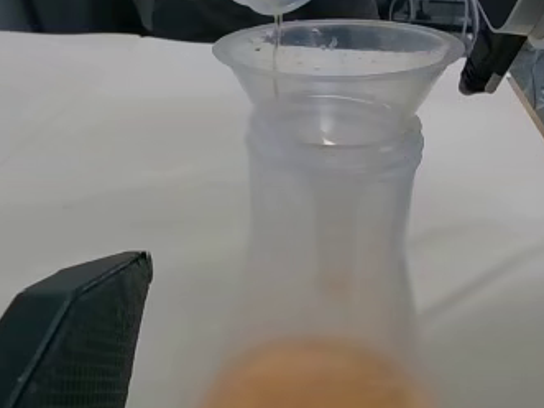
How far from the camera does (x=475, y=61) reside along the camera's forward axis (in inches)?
7.96

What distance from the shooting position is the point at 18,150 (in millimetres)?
446

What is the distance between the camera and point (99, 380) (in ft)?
0.26

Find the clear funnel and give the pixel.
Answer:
[334,60]

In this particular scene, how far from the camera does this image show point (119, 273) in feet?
0.29

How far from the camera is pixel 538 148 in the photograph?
470mm

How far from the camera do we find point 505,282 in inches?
12.17

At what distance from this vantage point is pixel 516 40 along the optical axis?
0.18 m
